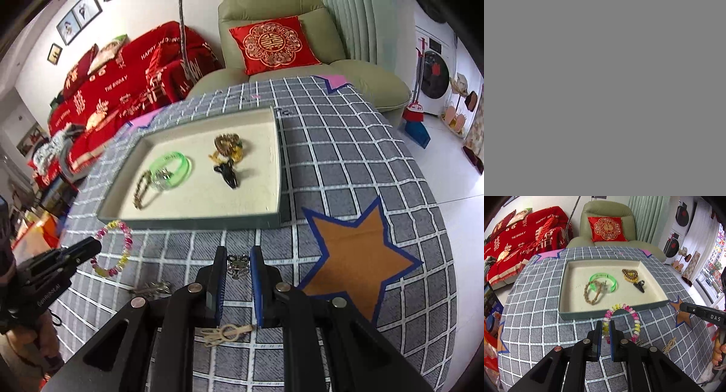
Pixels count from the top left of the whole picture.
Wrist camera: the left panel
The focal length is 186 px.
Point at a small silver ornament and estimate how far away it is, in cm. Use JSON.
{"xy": [238, 267], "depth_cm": 13.2}
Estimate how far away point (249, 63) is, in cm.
76.6
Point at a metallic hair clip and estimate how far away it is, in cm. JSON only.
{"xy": [151, 289], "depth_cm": 19.2}
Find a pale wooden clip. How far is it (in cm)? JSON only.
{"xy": [225, 332], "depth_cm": 15.0}
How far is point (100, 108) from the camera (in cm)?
130.5
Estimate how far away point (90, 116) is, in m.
1.29
